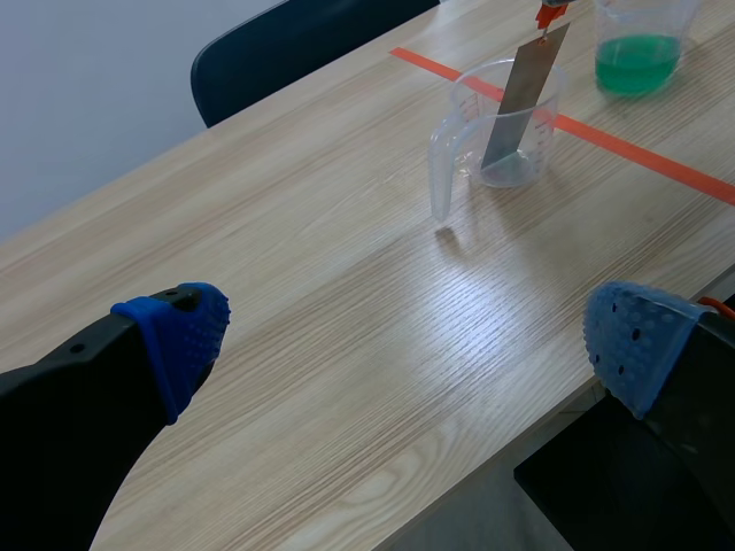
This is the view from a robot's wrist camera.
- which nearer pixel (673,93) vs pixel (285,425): pixel (285,425)
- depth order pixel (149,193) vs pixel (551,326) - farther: pixel (149,193)
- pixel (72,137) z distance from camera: 0.74 m
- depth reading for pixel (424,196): 0.44 m
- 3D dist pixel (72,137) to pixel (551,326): 0.80 m
